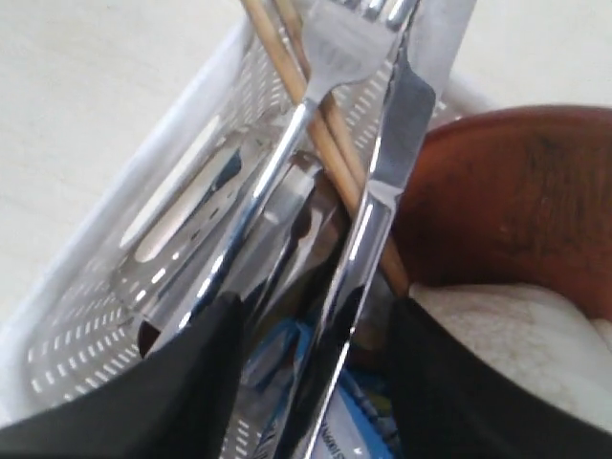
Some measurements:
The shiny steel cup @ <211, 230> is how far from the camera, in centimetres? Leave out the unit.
14.7
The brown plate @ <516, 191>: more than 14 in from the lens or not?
no
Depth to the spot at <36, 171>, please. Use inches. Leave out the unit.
8.0
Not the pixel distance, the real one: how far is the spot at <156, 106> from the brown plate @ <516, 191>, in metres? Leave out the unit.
0.152
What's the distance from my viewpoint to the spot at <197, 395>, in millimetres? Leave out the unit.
76
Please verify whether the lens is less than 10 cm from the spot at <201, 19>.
no
